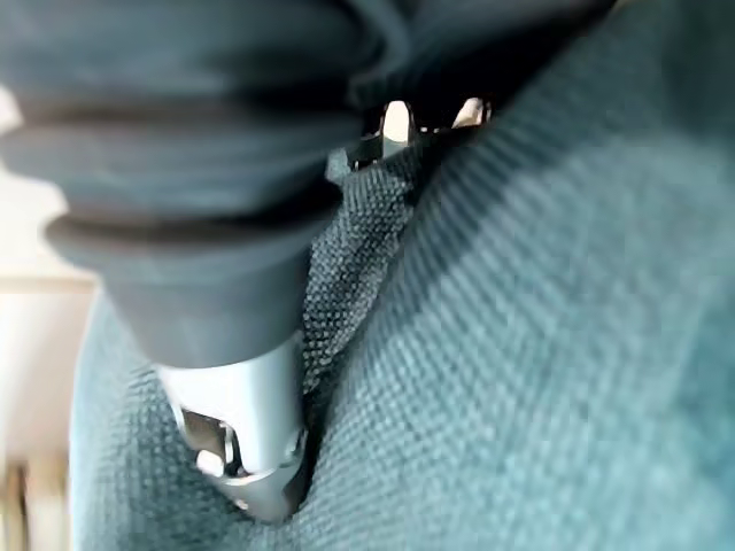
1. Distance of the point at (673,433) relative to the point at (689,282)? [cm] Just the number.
1.9
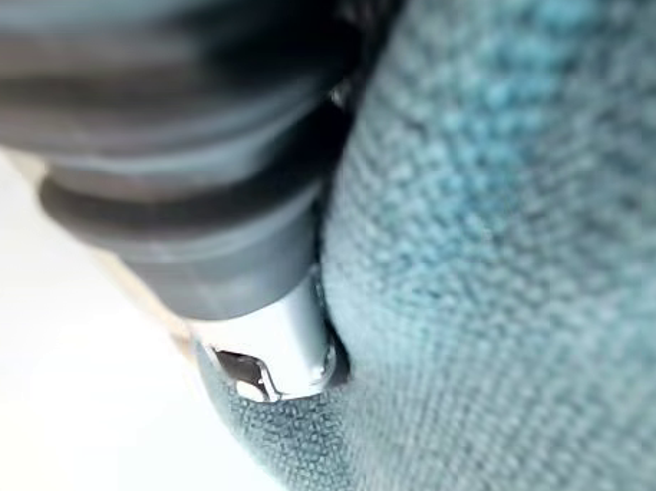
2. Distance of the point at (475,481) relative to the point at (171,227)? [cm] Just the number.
6.9
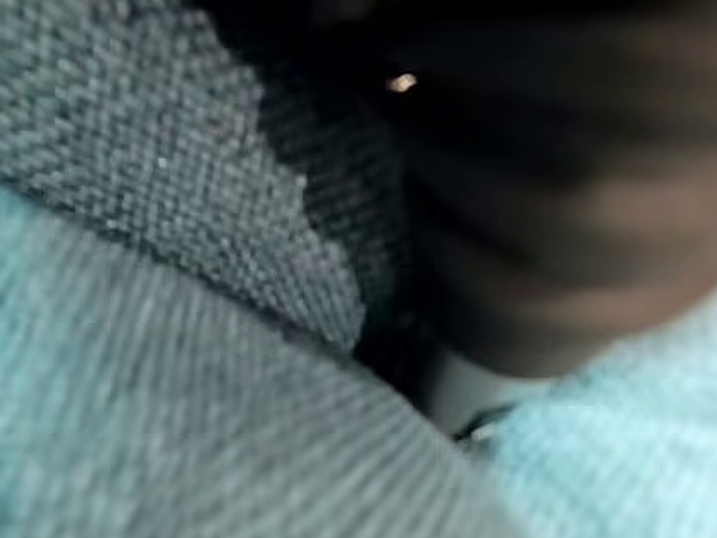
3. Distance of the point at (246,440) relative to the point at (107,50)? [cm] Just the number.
5.4
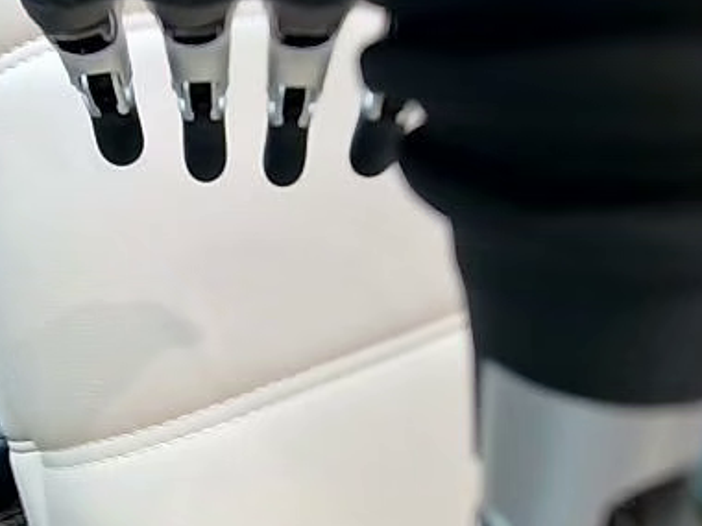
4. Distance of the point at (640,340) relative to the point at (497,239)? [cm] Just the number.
1.7
